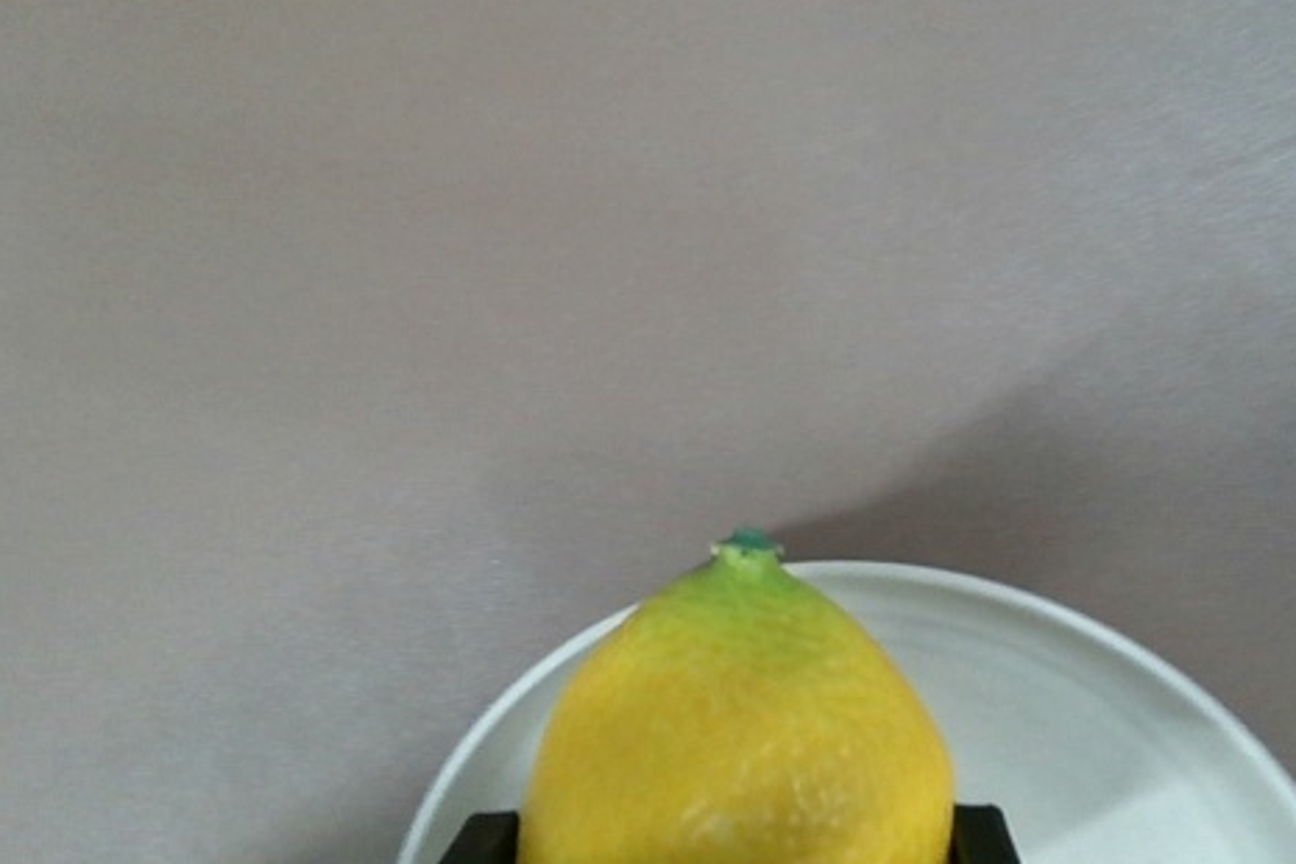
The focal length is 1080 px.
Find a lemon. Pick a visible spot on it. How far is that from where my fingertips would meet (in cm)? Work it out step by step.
Where the fingertips would meet: pixel (735, 848), depth ≈ 16.4 cm
Lemon: pixel (739, 801), depth ≈ 12.3 cm
Ahead = object depth − fingertip depth = 12.3 − 16.4 = -4.1 cm
Right of the fingertips ≈ 0.3 cm
Down from the fingertips ≈ -2.0 cm
Straight-line distance = √(ahead² + right² + down²) = √((-4.1)² + 0.3² + (-2.0)²) = 4.6 cm
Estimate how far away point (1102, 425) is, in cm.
21.4
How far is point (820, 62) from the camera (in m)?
0.216
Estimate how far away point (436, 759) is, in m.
0.238
